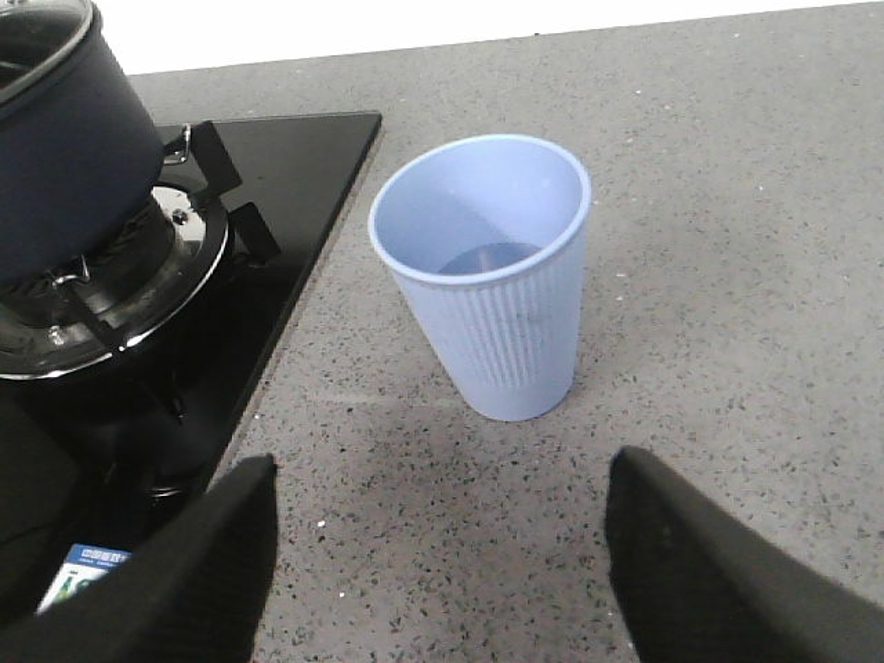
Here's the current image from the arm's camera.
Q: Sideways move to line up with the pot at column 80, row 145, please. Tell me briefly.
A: Best guess: 0.174 m to the left.
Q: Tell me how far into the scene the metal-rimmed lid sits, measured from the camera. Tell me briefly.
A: Somewhere near 0.375 m.
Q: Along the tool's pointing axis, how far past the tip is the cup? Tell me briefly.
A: Approximately 0.187 m.
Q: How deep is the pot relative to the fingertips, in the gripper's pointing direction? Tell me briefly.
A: Approx. 0.241 m.
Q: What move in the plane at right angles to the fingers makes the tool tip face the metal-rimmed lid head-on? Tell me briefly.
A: Go 0.223 m to the left and 0.093 m up.
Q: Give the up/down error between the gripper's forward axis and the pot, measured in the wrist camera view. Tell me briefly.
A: Estimate: 0.033 m up.
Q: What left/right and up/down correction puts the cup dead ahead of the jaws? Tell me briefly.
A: Slide 0.015 m to the right and 0.005 m up.
